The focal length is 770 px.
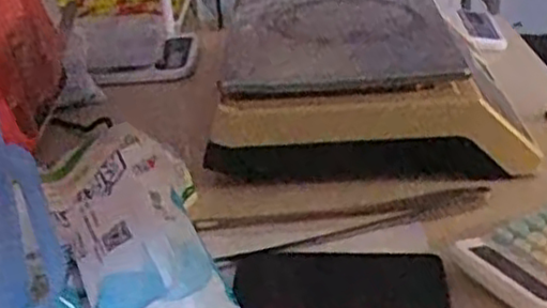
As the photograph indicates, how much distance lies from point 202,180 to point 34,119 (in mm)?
196

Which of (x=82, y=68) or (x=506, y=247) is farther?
(x=82, y=68)

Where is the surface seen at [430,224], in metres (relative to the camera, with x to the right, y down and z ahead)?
(0.140, 0.062, 0.681)

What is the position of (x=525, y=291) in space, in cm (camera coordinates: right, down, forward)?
(18.5, 10.1, 55.9)

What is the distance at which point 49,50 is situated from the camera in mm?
823

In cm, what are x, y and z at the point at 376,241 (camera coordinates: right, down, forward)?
(8.9, 7.5, 66.4)

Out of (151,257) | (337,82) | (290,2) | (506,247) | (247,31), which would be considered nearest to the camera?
(151,257)

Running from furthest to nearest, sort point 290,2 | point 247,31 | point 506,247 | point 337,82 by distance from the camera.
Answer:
point 290,2
point 247,31
point 337,82
point 506,247

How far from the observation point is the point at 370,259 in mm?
633

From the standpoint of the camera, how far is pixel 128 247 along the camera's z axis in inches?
22.12

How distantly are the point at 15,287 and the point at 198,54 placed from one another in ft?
2.128

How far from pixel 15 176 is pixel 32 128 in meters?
0.336

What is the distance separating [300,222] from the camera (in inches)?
27.62

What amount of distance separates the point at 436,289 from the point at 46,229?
0.953 feet

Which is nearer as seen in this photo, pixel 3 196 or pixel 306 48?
pixel 3 196

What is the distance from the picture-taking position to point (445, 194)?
71.7 centimetres

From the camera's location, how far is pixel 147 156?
0.727 m

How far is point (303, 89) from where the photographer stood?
726 mm

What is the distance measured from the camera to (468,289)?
580 mm

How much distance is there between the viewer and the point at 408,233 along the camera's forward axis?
0.668 m

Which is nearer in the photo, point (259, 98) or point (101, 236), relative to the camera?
point (101, 236)

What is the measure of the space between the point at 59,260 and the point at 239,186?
0.237 meters

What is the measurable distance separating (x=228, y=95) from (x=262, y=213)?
11.5 cm
